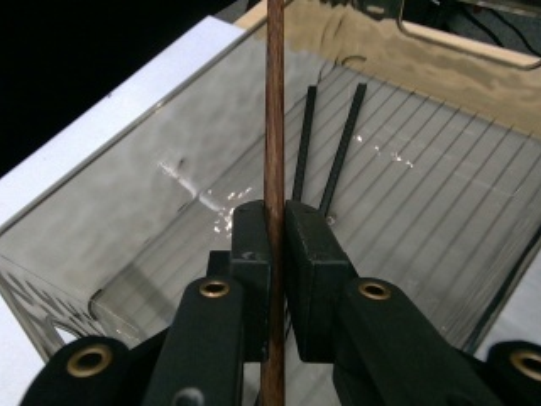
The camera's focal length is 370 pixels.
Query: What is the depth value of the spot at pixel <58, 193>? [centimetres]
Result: Maybe 15.3 centimetres.
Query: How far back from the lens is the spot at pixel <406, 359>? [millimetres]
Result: It's roughly 54 millimetres from the lens.
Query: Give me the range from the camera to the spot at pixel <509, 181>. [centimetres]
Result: It's 21.3 centimetres away.
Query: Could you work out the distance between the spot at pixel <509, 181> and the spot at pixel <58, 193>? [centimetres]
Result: approx 23.1 centimetres
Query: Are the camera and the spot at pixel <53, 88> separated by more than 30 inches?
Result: No.
